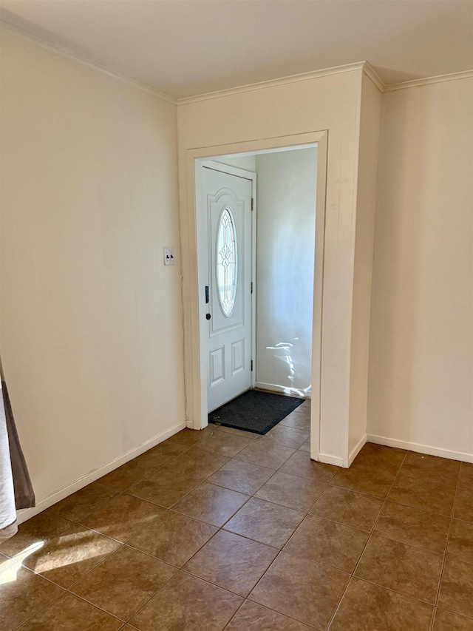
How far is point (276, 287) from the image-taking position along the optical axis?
4.18m

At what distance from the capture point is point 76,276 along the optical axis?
2.46 metres

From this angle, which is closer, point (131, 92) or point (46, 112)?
point (46, 112)

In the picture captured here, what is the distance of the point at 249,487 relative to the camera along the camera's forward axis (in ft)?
8.64

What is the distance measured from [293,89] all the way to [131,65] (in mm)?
975

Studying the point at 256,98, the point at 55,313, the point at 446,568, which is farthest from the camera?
the point at 256,98

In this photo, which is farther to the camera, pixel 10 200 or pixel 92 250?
pixel 92 250

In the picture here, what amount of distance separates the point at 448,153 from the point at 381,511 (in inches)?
86.6

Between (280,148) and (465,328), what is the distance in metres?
1.68

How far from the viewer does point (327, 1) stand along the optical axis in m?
1.84

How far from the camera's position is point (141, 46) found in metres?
2.26

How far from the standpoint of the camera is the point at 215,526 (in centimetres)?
228

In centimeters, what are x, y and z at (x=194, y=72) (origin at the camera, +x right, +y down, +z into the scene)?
(-25, -145, 258)

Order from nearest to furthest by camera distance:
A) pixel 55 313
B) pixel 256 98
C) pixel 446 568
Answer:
pixel 446 568 < pixel 55 313 < pixel 256 98

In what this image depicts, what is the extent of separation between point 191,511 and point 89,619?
770mm

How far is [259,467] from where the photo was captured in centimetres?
287

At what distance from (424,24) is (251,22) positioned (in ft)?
2.68

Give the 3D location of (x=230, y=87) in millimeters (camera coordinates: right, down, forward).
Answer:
(-36, -1486, 2826)

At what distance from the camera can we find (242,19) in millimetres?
1978

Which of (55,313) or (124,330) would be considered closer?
(55,313)

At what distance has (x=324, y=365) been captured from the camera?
2816 mm

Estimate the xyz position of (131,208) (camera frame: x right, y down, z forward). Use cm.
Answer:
(-67, -69, 279)

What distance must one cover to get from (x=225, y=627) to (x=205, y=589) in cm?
21
